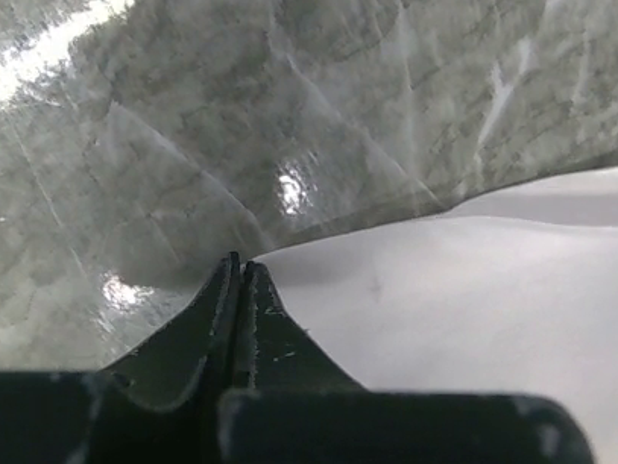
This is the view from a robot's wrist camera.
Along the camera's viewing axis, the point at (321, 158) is 144 mm out.
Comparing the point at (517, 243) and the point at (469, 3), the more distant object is the point at (517, 243).
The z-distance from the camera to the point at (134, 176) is 137 mm.
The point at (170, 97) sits 131 mm from the camera.
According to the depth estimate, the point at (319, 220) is 151 mm from the camera.
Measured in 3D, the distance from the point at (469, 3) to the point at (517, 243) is 63 mm.
